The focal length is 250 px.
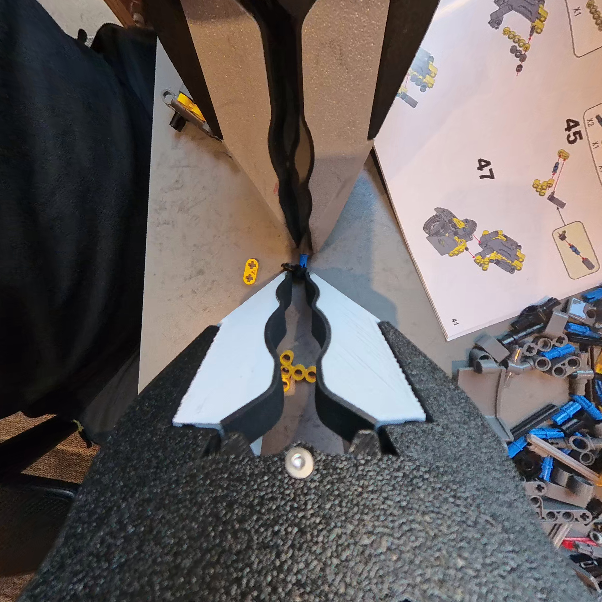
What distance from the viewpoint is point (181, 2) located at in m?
0.078

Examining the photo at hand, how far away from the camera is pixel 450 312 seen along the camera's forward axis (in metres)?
0.146

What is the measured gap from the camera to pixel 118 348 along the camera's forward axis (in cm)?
23.9

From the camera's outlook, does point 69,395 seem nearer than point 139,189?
No

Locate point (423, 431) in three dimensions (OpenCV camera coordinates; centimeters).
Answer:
(3.0, 3.2, 6.2)

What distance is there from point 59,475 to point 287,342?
1350mm

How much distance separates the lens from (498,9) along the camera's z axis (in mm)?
126

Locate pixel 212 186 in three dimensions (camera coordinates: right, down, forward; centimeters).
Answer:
(-5.5, -7.1, 15.6)

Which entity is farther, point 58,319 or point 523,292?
point 58,319

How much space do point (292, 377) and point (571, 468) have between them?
164mm

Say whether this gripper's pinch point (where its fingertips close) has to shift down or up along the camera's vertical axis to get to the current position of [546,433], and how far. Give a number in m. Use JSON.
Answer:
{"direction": "down", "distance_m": 0.087}

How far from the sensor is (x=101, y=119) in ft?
0.587

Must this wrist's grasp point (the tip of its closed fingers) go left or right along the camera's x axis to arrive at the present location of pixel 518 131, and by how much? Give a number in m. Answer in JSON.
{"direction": "right", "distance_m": 0.118}

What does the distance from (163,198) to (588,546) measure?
1.031ft

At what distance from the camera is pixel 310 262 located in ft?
0.501

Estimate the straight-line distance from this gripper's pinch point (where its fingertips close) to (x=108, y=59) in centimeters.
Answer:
30.3

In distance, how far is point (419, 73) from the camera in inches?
5.30

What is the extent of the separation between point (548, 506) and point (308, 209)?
8.15 inches

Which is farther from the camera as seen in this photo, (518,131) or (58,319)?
(58,319)

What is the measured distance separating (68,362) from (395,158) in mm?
272

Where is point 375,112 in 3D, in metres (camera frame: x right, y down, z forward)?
(0.026, -0.065, 0.087)

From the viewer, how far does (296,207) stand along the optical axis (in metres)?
0.132

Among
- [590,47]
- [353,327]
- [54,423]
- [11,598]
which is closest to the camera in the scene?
[353,327]

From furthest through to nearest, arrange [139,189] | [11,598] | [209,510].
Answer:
[11,598]
[139,189]
[209,510]

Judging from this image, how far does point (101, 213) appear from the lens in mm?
176

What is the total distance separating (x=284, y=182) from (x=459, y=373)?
13.6 centimetres

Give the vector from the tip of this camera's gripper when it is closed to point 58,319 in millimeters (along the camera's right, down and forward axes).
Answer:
(-165, 27, 19)
